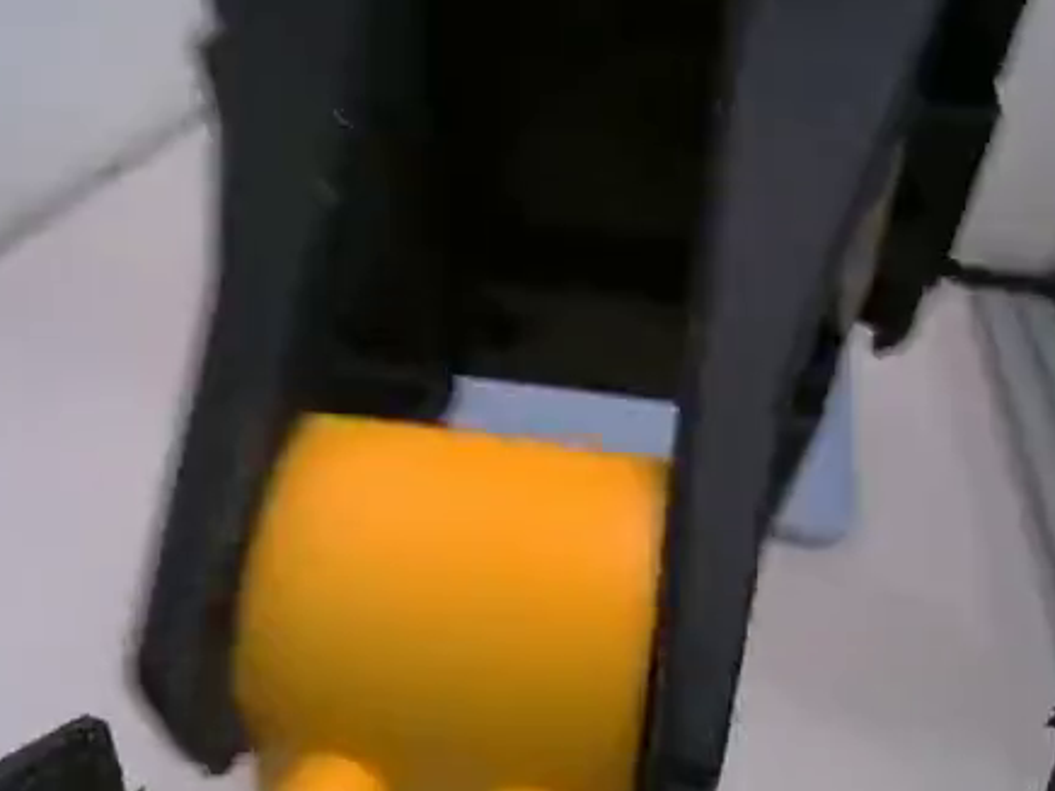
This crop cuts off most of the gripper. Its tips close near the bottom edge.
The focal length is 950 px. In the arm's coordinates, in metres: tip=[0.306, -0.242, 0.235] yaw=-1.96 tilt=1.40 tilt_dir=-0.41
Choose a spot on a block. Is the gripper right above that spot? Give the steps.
Block: at (448, 605)
Where the gripper would land: (589, 765)
Gap right in the picture ≈ -0.015 m
Gap up in the picture ≈ -0.005 m, ignoring height (the point only appears above the landing spot because of the viewpoint)
Picture right, in the arm's axes = (cos(yaw), sin(yaw)) = (cos(-1.96), sin(-1.96)) = (-0.379, -0.925)
Picture up, in the arm's axes = (-sin(yaw), cos(yaw)) = (0.925, -0.379)
Move = gap right × picture right + gap up × picture up = -0.015 × (-0.379, -0.925) + (-0.005) × (0.925, -0.379) = (0.001, 0.016) m
Target = tip + move = (0.306, -0.242) + (0.001, 0.016) = (0.307, -0.226) m
Distance to move = √(0.001² + 0.016²) = 0.016 m
Lined up (within 0.02 m)? 0.016 < 0.02, so yes
